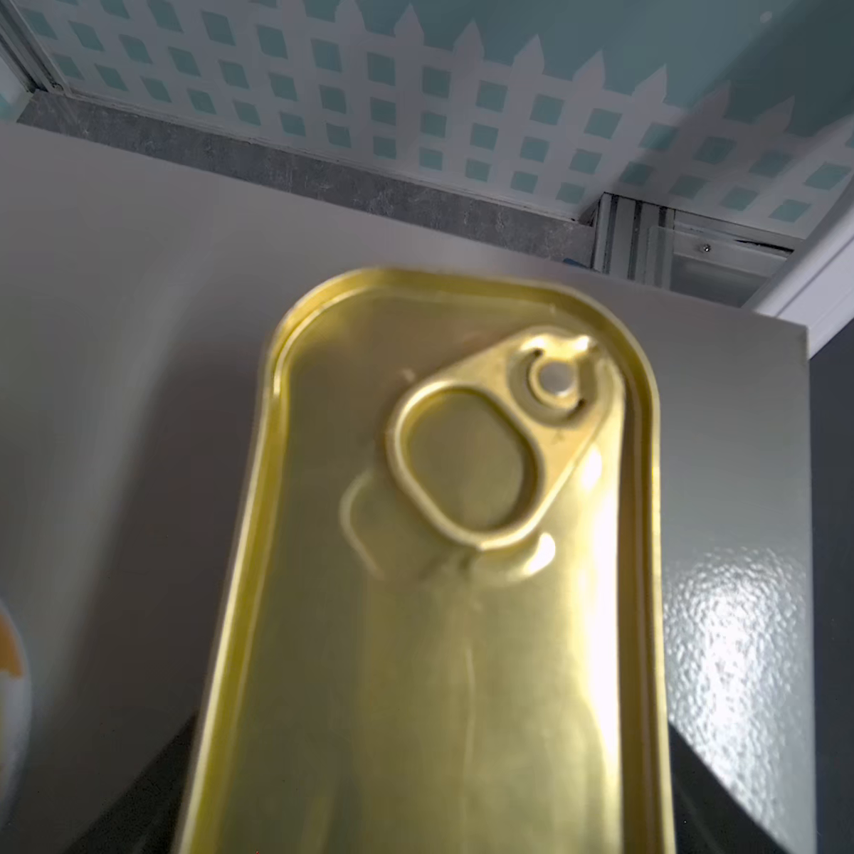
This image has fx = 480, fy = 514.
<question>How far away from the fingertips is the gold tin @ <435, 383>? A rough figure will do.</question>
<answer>Roughly 6 centimeters.</answer>
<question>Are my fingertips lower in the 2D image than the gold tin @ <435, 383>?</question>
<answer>Yes.</answer>
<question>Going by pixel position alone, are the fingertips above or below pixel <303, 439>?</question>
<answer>Below.</answer>
